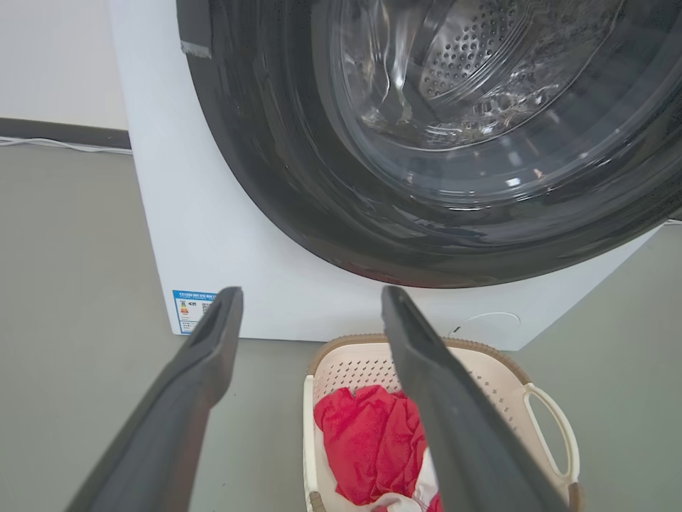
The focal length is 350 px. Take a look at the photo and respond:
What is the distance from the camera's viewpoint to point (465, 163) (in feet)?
1.357

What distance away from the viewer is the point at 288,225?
37.6cm

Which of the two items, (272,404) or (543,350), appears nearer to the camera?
(272,404)

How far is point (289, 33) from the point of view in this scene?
0.883 ft

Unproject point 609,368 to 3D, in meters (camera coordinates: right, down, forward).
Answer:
(0.564, 0.236, 0.743)

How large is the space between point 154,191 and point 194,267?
4.86 inches

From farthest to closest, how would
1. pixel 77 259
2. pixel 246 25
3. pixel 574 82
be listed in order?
1. pixel 77 259
2. pixel 574 82
3. pixel 246 25

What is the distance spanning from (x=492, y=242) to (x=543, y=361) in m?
0.438

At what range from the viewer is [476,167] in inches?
16.40

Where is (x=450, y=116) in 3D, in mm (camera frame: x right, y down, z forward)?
(117, -150, 389)

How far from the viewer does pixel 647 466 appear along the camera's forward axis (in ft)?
2.002

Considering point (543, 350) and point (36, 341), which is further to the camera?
point (543, 350)

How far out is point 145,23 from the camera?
0.256 meters

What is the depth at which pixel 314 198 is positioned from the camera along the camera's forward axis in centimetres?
36.7

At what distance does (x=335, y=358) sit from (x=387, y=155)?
0.275 m

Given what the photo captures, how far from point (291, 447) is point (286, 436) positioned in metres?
0.016

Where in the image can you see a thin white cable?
(42,144)

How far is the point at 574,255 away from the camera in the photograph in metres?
0.408
